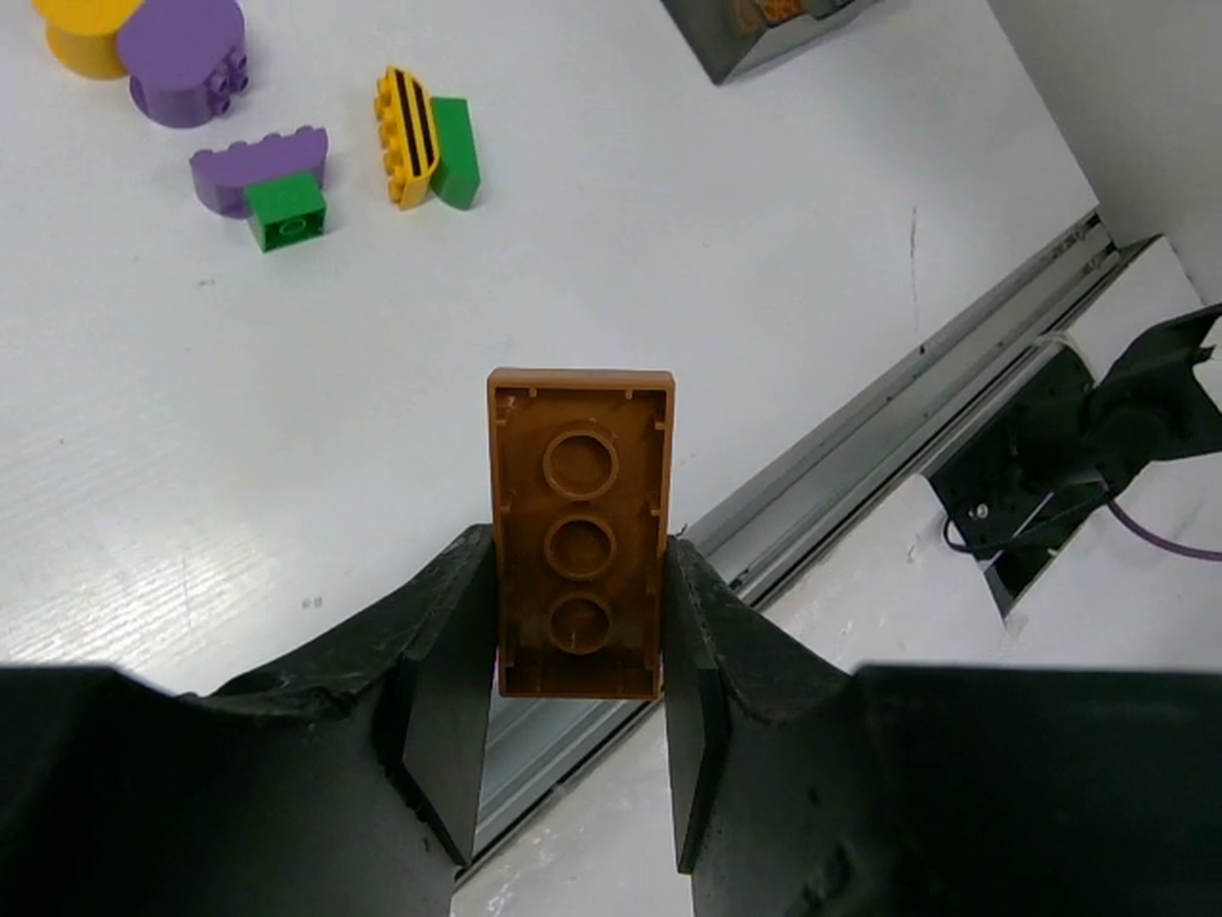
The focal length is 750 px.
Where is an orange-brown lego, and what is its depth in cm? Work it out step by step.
Pixel: (579, 438)
Endpoints: (494, 532), (664, 535)
Size in pixels = sqrt((664 - 494)^2 + (535 - 532)^2) = 170 px
Real size: about 3.1 cm
Depth = focal length * real size / size in pixels = 750 * 3.1 / 170 = 13.7 cm
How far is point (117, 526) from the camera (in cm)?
32.3
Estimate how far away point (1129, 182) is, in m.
0.669
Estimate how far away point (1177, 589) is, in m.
0.606
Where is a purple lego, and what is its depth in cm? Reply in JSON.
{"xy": [180, 46], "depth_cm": 33.7}
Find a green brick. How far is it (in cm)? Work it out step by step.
Pixel: (287, 205)
Endpoints: (251, 221), (323, 200)
Size in pixels = sqrt((323 - 251)^2 + (221 - 200)^2) = 75 px
Real size: about 3.3 cm
Depth = focal length * real size / size in pixels = 750 * 3.3 / 75 = 33.0 cm
